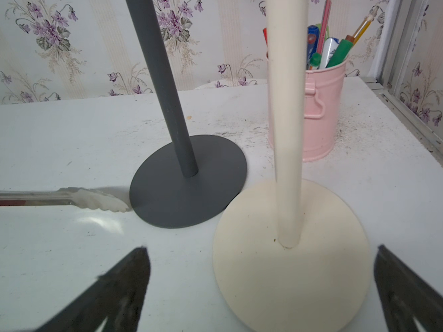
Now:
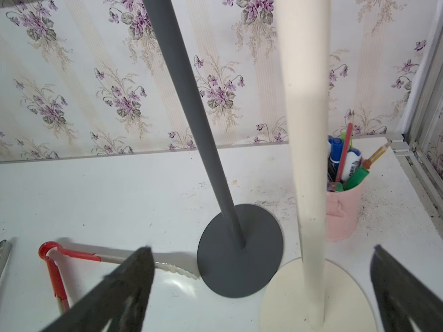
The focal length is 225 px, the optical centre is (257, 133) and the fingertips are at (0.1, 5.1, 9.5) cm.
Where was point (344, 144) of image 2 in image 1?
[319, 30]
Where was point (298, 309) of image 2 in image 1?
[266, 230]
